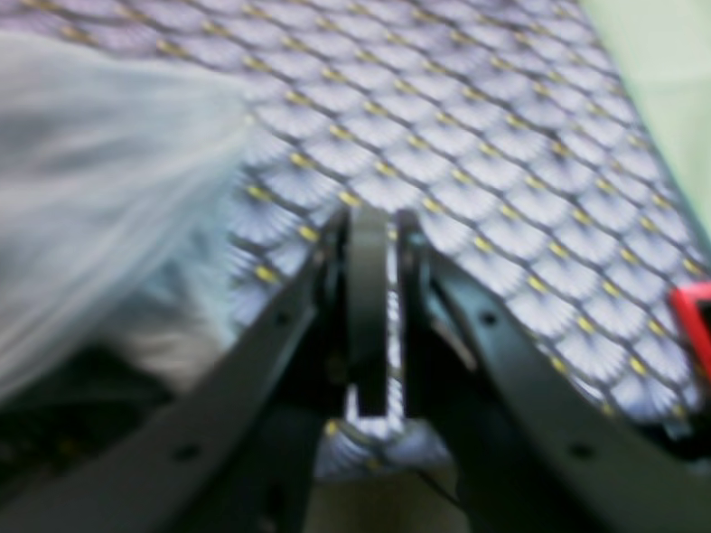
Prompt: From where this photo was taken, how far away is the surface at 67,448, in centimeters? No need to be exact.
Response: 15 centimetres

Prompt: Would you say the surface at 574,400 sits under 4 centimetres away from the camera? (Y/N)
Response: N

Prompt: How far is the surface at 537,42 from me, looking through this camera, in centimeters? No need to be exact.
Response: 30 centimetres

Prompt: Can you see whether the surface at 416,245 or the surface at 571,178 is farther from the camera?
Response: the surface at 571,178

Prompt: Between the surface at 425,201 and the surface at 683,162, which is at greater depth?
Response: the surface at 683,162

